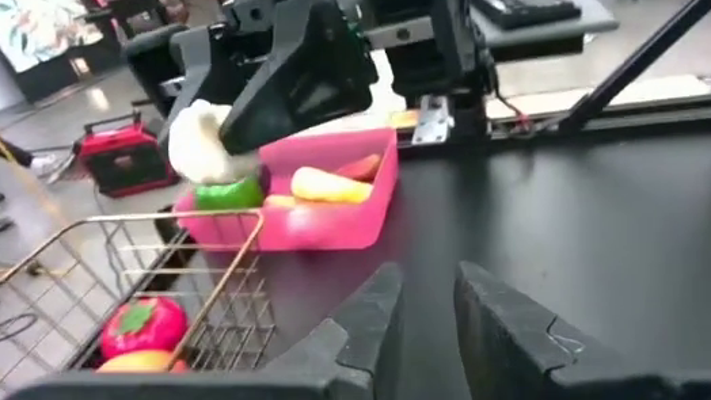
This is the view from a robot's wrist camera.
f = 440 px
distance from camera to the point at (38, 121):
192 in
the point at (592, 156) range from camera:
21 in
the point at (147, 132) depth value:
109 in
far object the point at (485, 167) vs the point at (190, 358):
the point at (485, 167)
